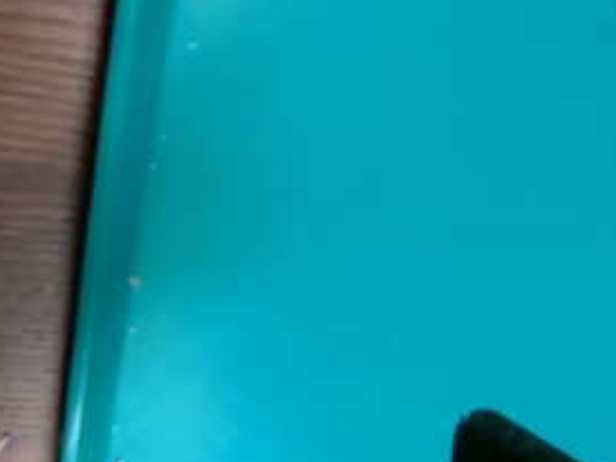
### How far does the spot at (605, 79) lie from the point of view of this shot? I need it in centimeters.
24.9 centimeters.

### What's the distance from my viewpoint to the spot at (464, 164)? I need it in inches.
9.5 inches.

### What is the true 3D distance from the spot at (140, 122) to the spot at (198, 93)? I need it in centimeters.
1.9 centimeters.

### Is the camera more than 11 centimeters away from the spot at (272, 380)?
Yes.

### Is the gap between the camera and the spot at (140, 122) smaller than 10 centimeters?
No.

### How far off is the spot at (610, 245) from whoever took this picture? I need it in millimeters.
273 millimeters.

